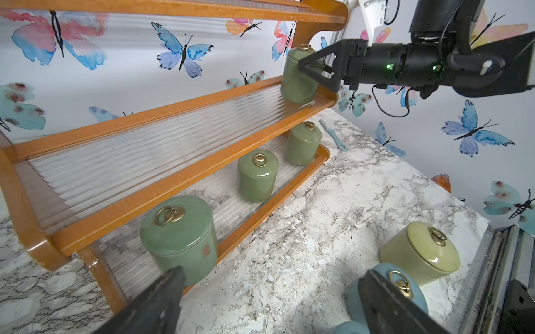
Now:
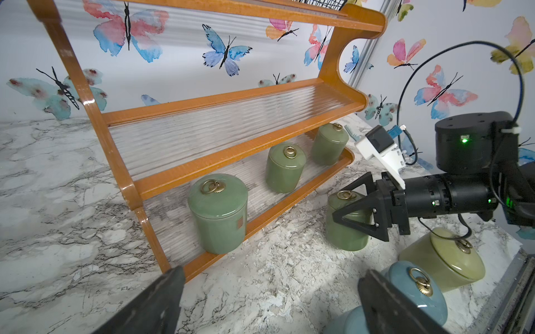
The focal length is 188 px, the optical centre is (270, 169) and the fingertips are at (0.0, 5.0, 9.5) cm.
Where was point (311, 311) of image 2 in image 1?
[294, 329]
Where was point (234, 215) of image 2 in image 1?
[198, 243]
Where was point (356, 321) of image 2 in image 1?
[344, 332]
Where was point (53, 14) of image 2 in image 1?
out of view
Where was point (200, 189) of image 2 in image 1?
[155, 221]
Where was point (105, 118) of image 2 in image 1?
[16, 152]
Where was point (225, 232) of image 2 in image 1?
[191, 263]
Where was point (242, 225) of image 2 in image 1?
[210, 251]
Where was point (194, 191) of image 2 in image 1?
[149, 223]
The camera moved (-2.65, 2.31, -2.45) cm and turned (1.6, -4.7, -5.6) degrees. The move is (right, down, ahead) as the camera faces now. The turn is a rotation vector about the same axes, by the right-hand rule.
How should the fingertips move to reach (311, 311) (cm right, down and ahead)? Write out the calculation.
In image 1: (294, 329)
Lens distortion: small
With the camera's turn undone = (294, 329) rotated by (-1.6, 4.7, 5.6) degrees = (294, 342)
Disparity in y = 342 − 311 = 31 px
Pixels from centre = 342 − 169 = 173 px
Depth = (focal length × move down − pixels from centre × move ahead) ÷ disparity = (188 × 2.31 − 173 × (-2.45)) ÷ 31 = (434.28 − (-423.85)) ÷ 31 = 858.13 ÷ 31 = 27.7 cm
Right of the camera ≈ 6.0 cm
Down from the camera ≈ 19.5 cm
From the fingertips = (right, down, depth) − fingertips = (6.0, 19.5, 27.7) − (0.0, 5.0, 9.5) = (6.0, 14.5, 18.2) cm
Between the fingers? no
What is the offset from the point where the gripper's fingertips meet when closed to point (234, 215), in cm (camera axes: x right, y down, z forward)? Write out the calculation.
In image 1: (198, 243)
Lens distortion: small
With the camera's turn undone = (198, 243) rotated by (-1.6, 4.7, 5.6) degrees = (208, 240)
Disparity in x = 208 − 234 = -26 px
Pixels from centre = 208 − 270 = -62 px
Depth = (focal length × move right − pixels from centre × move ahead) ÷ disparity = (188 × (-2.65) − (-62) × (-2.45)) ÷ (-26) = (-498.2 − 151.9) ÷ (-26) = -650.1 ÷ (-26) = 25.0 cm
Right of the camera ≈ -4.8 cm
Down from the camera ≈ 5.7 cm
From the fingertips = (right, down, depth) − fingertips = (-4.8, 5.7, 25.0) − (0.0, 5.0, 9.5) = (-4.8, 0.7, 15.5) cm
Between the fingers? no
